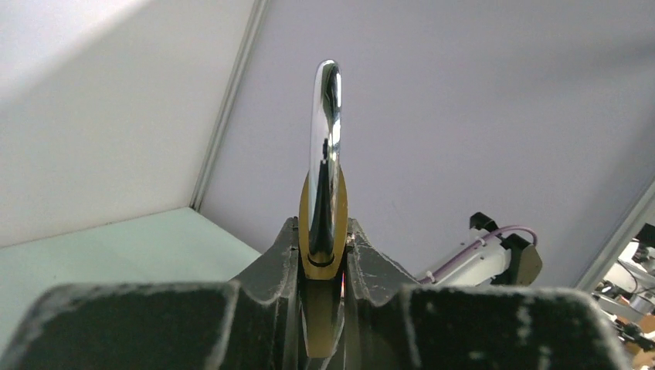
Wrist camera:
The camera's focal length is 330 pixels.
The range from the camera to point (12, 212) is 62.3 centimetres.
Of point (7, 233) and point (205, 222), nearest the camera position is point (7, 233).
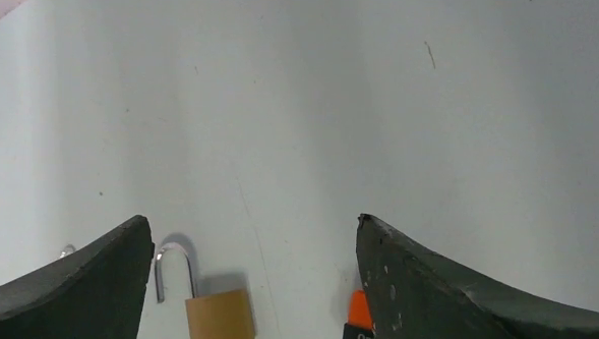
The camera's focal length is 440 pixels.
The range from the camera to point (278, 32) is 43.5 centimetres.
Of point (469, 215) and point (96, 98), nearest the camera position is point (469, 215).
